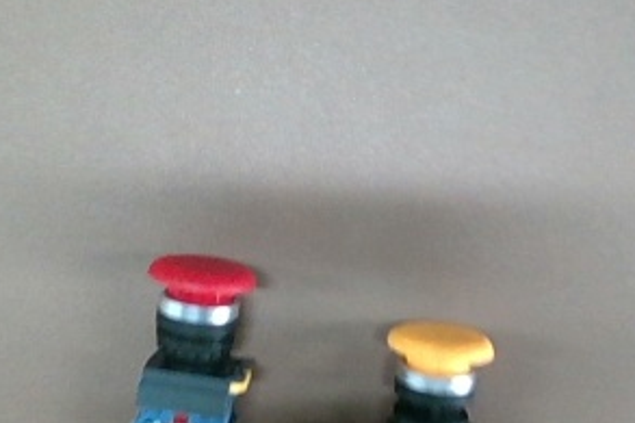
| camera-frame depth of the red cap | 296 mm. |
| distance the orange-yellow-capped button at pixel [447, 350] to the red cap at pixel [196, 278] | 93 mm. |
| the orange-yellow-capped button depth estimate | 302 mm. |
